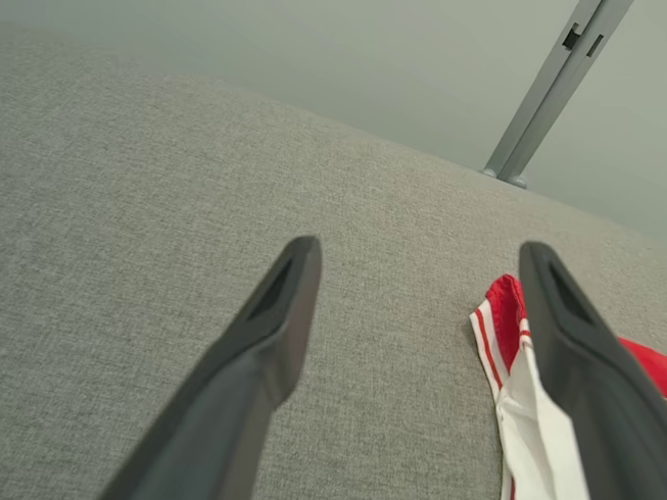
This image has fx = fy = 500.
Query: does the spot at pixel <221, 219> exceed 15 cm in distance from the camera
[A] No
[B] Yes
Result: [B] Yes
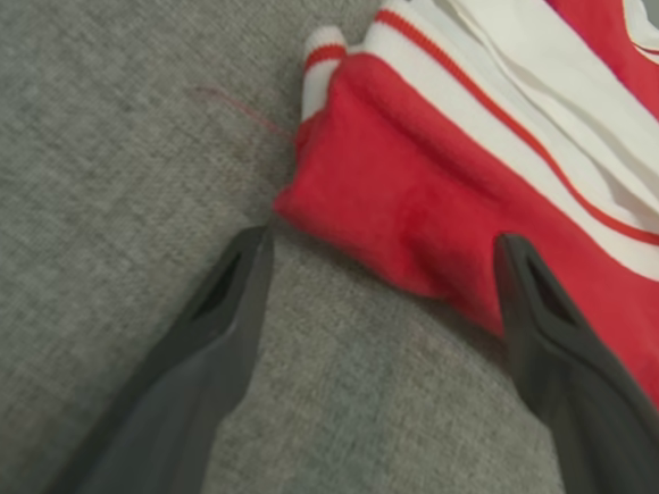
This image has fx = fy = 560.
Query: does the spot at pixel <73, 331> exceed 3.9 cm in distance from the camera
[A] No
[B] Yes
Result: [B] Yes
